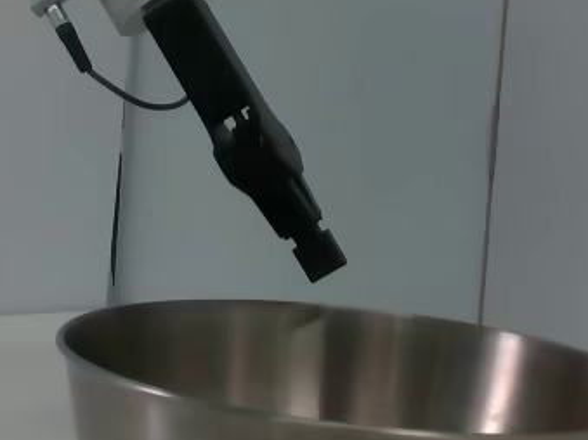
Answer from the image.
Which is farther away in this picture, the spot at pixel <273, 383> or the spot at pixel <14, 293>?
the spot at pixel <14, 293>

Depth to the spot at pixel <184, 252>, please. (Unit: inches)
33.8 inches

How far apart, point to point, are the spot at pixel <33, 317> and the spot at pixel <14, 293> (inches)?
1.0 inches

What is the true 3D distance from the spot at pixel <151, 144> to the spot at pixel <273, 383> (inches)?
16.8 inches

Work out how far the spot at pixel <151, 144> is from the camera's viewpoint. (Unit: inches)
34.3 inches

What's the distance from my viewpoint to the spot at pixel <33, 317> (inches)?
33.1 inches

